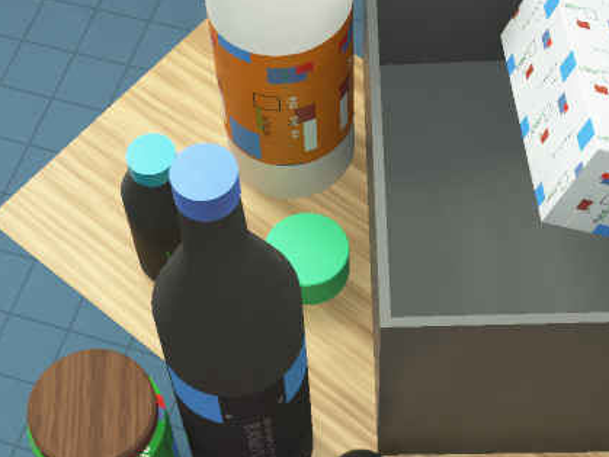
Prompt: Could you estimate how far the spot at column 243, row 141 is from the camera?
(A) 42.9 cm
(B) 91.9 cm
Response: (B) 91.9 cm

Prompt: Could you estimate how far the spot at column 269, row 237 is from the camera?
(A) 156.8 cm
(B) 91.2 cm
Response: (B) 91.2 cm

Prompt: Could you estimate how far the spot at column 323, row 329 is from the camera?
(A) 90.6 cm
(B) 148.7 cm
(C) 33.7 cm
(D) 55.2 cm
Response: (A) 90.6 cm

Prompt: Could you estimate how far the spot at column 480, row 12 is from the camera?
(A) 155.9 cm
(B) 96.3 cm
Response: (B) 96.3 cm

Prompt: Could you estimate how far the spot at column 596, row 284 is from the camera?
(A) 197.7 cm
(B) 91.3 cm
Response: (B) 91.3 cm

Prompt: Could you estimate how far the spot at column 586, row 200 is from the camera?
(A) 240.4 cm
(B) 139.1 cm
(C) 80.5 cm
Response: (C) 80.5 cm

